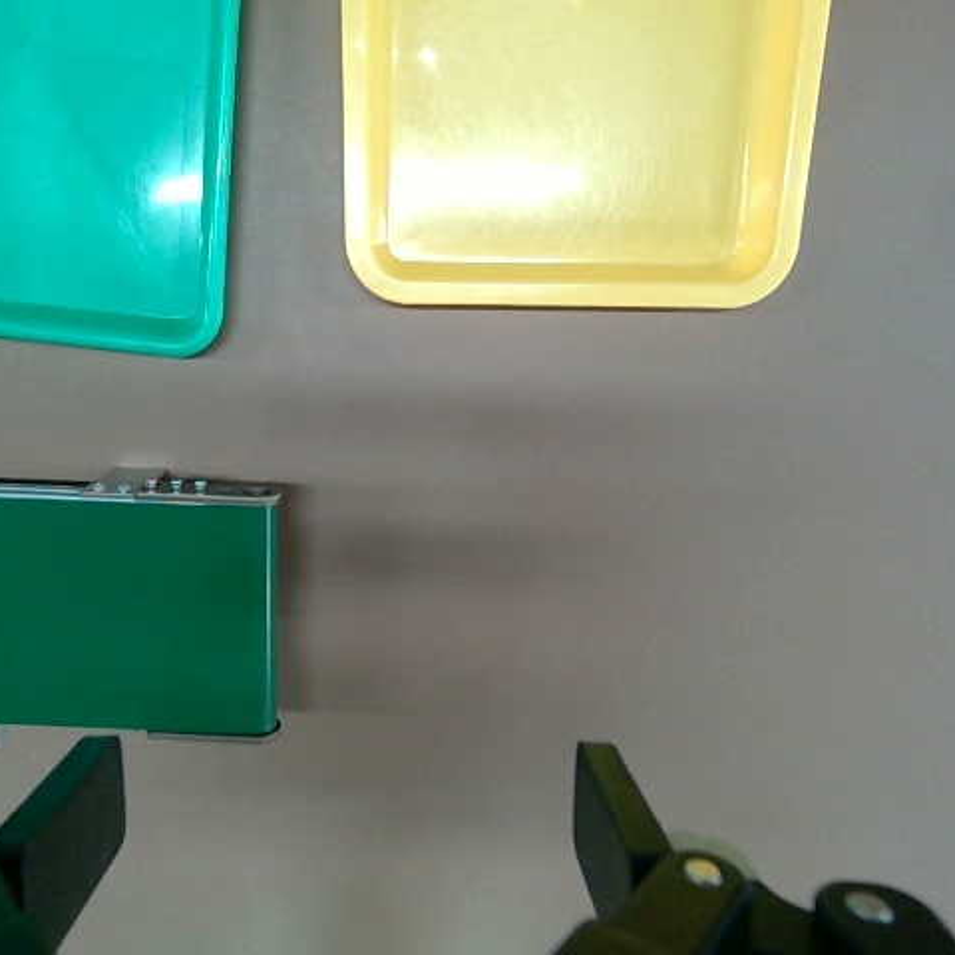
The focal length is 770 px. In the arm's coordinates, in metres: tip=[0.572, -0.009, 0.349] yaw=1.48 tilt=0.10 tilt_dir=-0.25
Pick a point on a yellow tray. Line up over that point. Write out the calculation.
Yellow tray: pixel (558, 150)
Where the gripper would land: (393, 457)
Error right in the picture ~ 0.101 m
Error up in the picture ~ 0.187 m
Picture right, in the arm's axes = (cos(yaw), sin(yaw)) = (cos(1.48), sin(1.48)) = (0.091, 0.996)
Picture up, in the arm's axes = (-sin(yaw), cos(yaw)) = (-0.996, 0.091)
Move = error right * picture right + error up * picture up = 0.101 * (0.091, 0.996) + 0.187 * (-0.996, 0.091) = (-0.177, 0.118) m
New position = tip + move = (0.572, -0.009) + (-0.177, 0.118) = (0.395, 0.109) m
Length of the move = sqrt((-0.177)**2 + 0.118**2) = 0.213 m
Lined up to begin with (within 0.02 m)? 0.213 >= 0.02, so no
